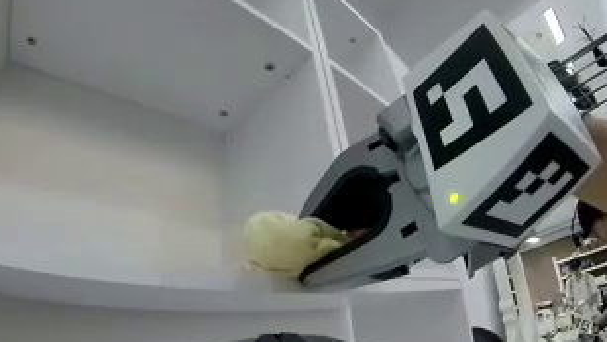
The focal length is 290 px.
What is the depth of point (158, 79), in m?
0.415
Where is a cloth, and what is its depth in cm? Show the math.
Position in the image: (279, 244)
Endpoints: (289, 277), (306, 217)
Size in the image = sqrt((306 - 289)**2 + (277 - 217)**2) = 62 px
True size ~ 4.6 cm
Depth = focal length * true size / size in the image = 290 * 4.6 / 62 = 21.5 cm
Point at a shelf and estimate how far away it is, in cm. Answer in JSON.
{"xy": [73, 189], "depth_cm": 35.0}
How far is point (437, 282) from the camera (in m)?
0.374
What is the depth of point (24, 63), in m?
0.345
